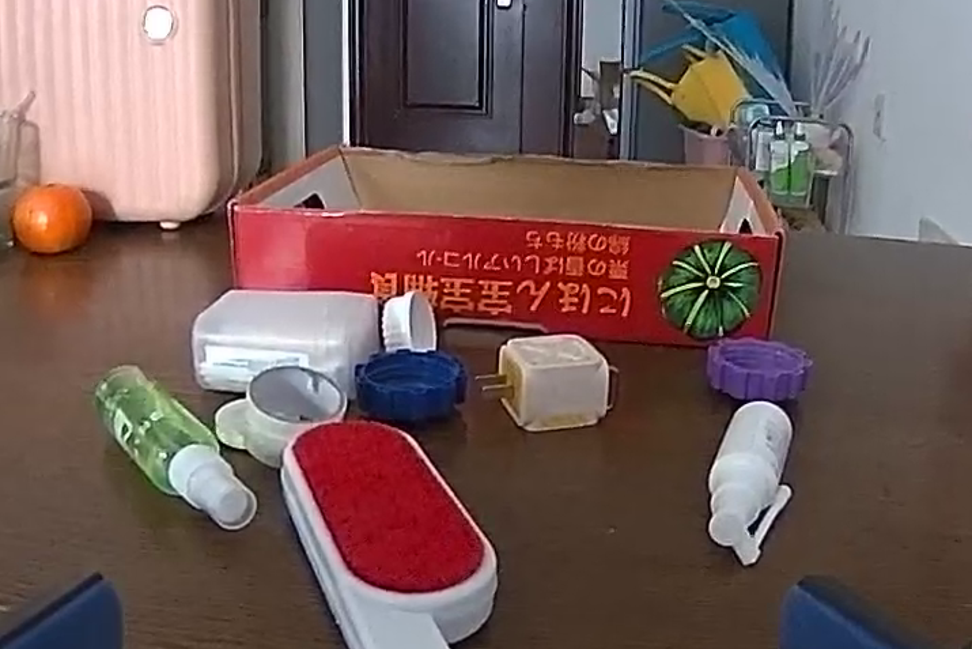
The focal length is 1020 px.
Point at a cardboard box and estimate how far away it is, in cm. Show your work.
Pixel: (598, 249)
Endpoints: (230, 229), (780, 260)
Span in the image = √((780 - 230)² + (260 - 229)²) = 551 px
Real span ≈ 32.4 cm
Depth = focal length · real span / span in the image = 1020 · 32.4 / 551 = 60.0 cm
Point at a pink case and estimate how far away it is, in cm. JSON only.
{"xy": [129, 34], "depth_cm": 76.9}
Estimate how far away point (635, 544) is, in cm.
37.8
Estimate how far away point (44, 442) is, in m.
0.454
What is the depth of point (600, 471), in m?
0.436
